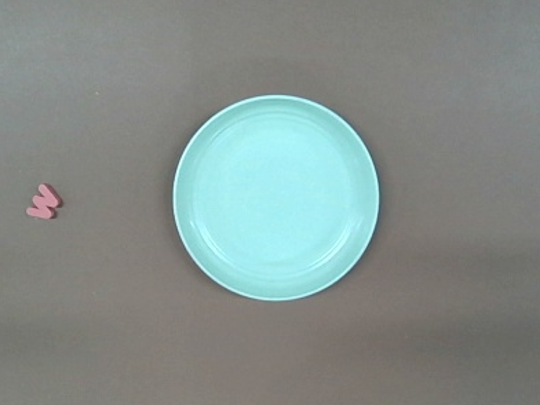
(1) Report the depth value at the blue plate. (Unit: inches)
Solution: 20.9 inches.
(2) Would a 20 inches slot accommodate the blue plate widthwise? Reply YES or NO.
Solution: YES.
